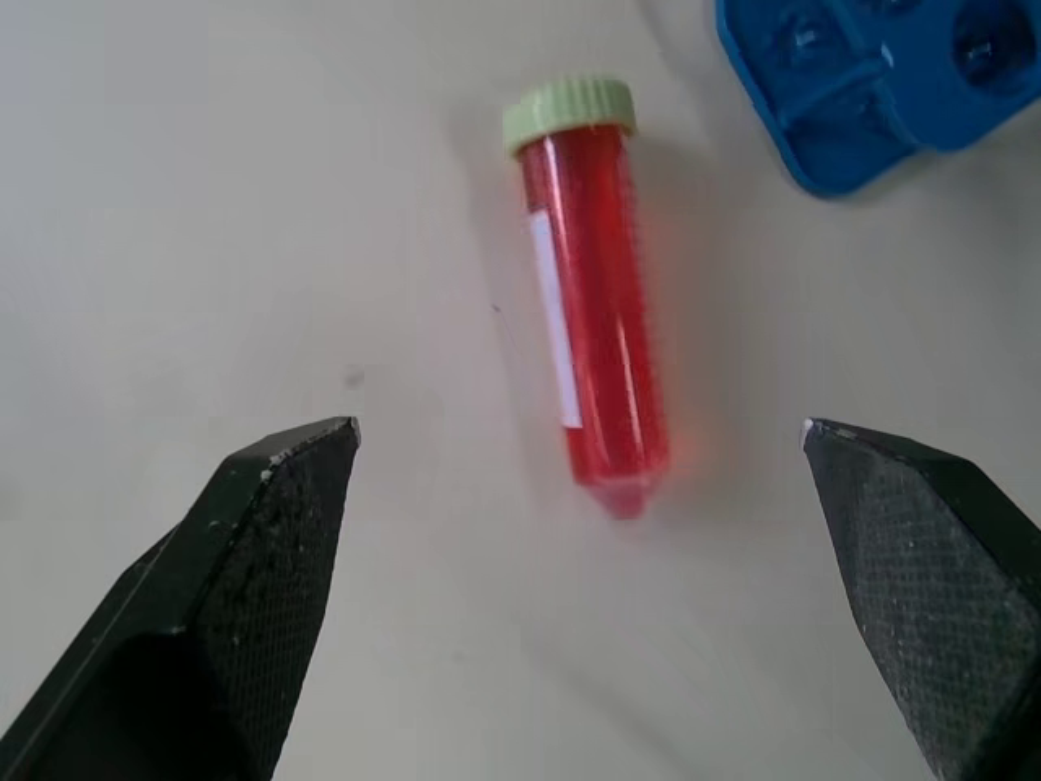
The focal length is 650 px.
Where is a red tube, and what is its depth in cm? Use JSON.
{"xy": [592, 309], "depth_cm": 16.4}
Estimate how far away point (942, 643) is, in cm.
6.9
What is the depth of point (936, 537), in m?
0.069
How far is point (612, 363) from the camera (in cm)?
16.6
